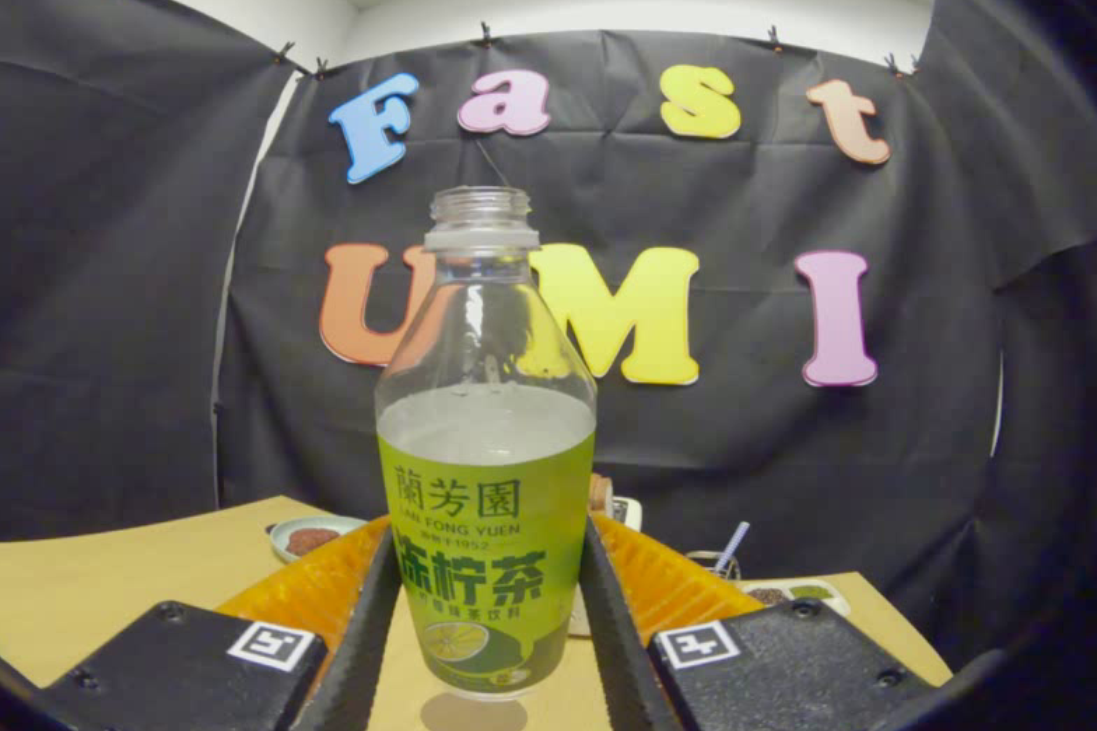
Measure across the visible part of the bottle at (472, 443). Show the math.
Physical size ~ 5.9 cm
Edges: (379, 443), (592, 443)
Size in the image = 592 - 379 = 213 px
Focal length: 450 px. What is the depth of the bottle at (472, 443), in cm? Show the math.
Depth = focal length * physical size / size in the image = 450 * 5.9 / 213 = 12.5 cm
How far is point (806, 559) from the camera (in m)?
0.591
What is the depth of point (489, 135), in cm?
92.6
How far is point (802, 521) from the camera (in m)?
0.614
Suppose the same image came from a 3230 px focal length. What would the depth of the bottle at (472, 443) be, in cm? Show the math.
Depth = focal length * physical size / size in the image = 3230 * 5.9 / 213 = 89.5 cm
